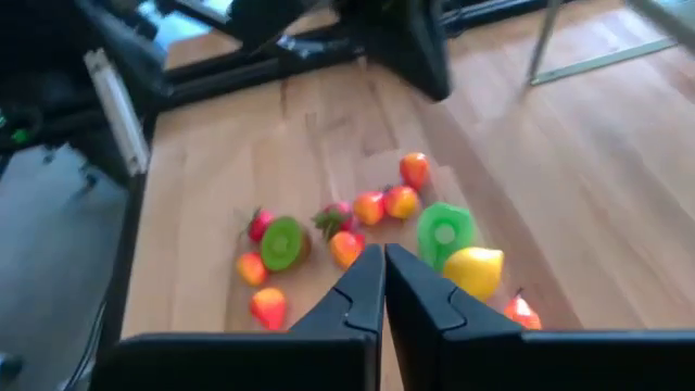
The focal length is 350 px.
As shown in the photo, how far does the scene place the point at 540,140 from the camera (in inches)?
14.92

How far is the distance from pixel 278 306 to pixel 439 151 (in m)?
0.23

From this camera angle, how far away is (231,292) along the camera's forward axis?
1.111ft

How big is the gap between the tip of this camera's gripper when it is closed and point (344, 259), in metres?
0.21

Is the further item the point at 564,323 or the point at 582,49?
the point at 582,49

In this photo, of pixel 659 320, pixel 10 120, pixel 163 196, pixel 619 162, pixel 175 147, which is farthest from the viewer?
pixel 10 120

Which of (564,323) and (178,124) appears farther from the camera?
(178,124)

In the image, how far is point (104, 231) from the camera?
1476 mm

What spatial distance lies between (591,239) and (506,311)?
0.11 m

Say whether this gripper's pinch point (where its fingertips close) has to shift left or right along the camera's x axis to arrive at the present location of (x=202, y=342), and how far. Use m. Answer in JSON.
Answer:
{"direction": "left", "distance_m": 0.025}

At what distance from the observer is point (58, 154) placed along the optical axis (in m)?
1.80

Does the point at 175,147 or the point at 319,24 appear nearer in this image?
the point at 175,147

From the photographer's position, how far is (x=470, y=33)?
1.627 ft

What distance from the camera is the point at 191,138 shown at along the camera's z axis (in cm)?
46.9

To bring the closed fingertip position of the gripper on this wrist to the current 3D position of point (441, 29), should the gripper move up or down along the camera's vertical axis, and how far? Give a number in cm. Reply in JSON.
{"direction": "up", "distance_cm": 11.5}

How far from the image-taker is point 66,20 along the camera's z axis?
0.39 meters

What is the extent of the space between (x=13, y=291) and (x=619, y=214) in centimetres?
196.5

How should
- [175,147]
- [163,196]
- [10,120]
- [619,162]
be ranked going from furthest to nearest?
[10,120], [175,147], [163,196], [619,162]

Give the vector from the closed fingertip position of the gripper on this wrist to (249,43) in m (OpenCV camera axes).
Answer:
(-0.056, -0.084, 0.042)

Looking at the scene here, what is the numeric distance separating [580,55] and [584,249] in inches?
10.62

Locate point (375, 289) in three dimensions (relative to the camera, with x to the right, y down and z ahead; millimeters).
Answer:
(4, 19, 73)

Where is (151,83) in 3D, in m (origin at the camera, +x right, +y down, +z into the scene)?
(-0.279, -0.155, 0.478)

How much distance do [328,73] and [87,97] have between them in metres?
0.36

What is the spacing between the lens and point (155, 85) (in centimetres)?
48.6

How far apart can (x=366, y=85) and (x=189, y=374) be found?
1.541ft

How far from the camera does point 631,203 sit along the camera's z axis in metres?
0.32

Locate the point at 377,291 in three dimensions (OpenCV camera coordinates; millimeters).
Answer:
(5, 20, 72)
